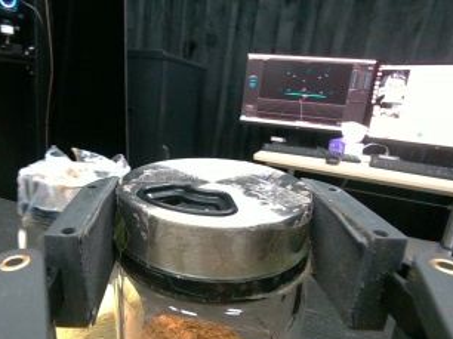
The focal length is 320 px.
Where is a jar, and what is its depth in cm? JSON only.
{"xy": [213, 243], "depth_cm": 6.9}
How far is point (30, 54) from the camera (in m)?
1.336
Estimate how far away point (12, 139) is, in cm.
139.4
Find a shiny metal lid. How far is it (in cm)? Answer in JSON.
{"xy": [185, 219], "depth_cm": 7.0}
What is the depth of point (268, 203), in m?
0.080
